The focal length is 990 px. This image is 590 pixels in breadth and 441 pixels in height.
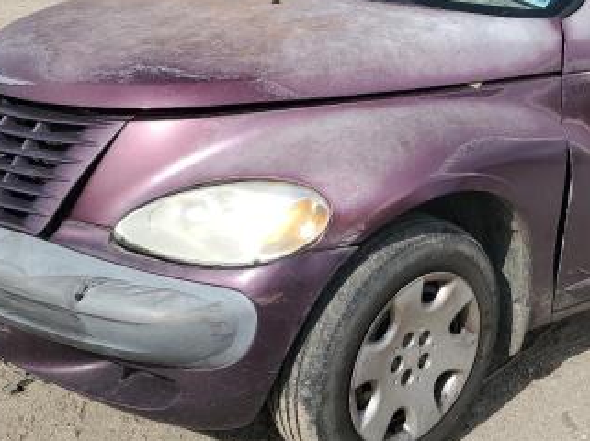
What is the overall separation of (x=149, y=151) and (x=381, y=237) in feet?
2.10

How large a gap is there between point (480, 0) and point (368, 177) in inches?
39.8

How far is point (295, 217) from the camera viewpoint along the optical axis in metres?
2.48

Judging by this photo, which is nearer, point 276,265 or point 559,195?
point 276,265

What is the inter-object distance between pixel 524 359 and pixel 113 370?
1692 mm

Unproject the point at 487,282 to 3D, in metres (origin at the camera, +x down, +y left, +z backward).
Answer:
(0.18, -0.57, -2.93)

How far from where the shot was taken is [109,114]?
2.56 meters

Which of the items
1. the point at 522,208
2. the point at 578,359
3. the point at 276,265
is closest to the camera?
the point at 276,265

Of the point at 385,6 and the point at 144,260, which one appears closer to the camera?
the point at 144,260

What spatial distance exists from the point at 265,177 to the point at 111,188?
386 millimetres

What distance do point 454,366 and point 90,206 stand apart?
3.83 feet

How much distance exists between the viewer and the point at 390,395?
2.81 metres

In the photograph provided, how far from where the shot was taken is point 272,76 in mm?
2607

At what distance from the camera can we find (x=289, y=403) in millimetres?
2652

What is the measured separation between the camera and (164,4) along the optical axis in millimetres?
3252

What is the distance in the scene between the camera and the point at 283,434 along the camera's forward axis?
9.12 ft

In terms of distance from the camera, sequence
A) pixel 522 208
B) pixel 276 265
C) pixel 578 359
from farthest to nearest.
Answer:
pixel 578 359 > pixel 522 208 > pixel 276 265

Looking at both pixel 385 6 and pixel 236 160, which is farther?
pixel 385 6

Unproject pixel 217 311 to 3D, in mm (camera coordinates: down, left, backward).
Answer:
(216, 182, -2421)

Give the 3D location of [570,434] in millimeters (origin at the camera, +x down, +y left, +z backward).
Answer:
(689, -886, -3177)

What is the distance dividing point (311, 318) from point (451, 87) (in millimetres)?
798

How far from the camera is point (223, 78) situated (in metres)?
2.57

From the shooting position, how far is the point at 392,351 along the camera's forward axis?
2.76 meters
